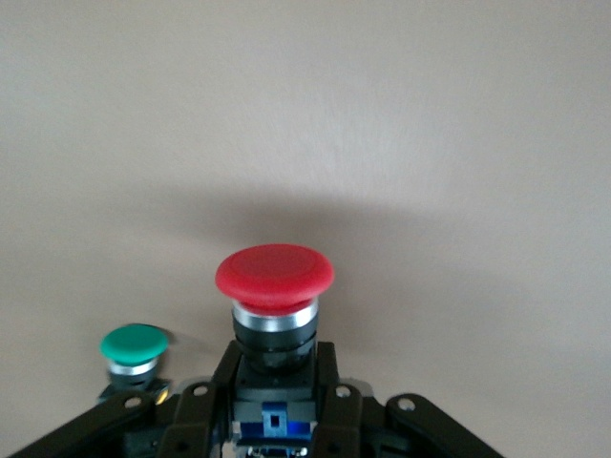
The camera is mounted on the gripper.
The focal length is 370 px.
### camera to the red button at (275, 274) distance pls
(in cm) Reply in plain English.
The range from the camera to the red button at (275, 274) is 12.2cm.

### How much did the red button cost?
Can't tell from the photo.

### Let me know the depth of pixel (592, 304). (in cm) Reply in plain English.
Pixel (592, 304) is at a depth of 24.2cm.

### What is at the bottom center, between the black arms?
It is a red mushroom-shaped push button with a silver ring and a black base.

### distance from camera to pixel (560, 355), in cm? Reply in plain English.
The distance from the camera to pixel (560, 355) is 24.8cm.

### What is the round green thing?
A mushroom-shaped push button.

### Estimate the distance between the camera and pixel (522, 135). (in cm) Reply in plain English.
The distance between the camera and pixel (522, 135) comes out to 22.7cm.

